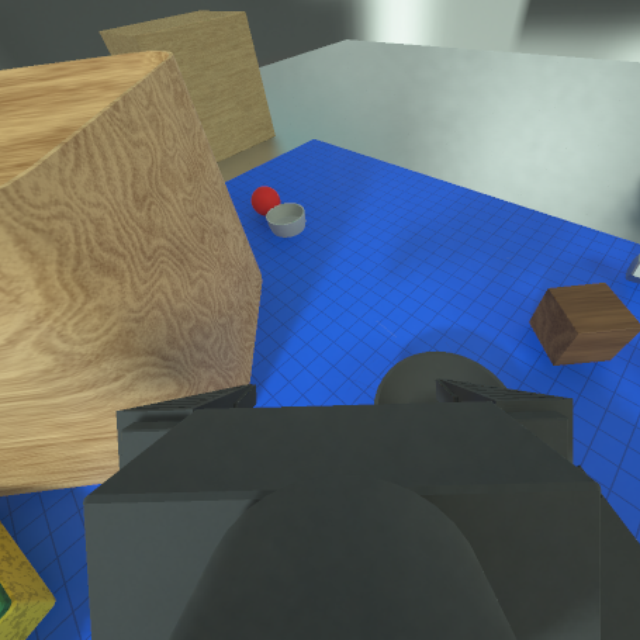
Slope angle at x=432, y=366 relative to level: 57°
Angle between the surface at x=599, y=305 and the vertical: 90°
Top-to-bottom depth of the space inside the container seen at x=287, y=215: 0.7 inches
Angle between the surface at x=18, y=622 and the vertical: 0°
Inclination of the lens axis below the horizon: 51°
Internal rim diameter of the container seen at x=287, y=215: 1.9 inches
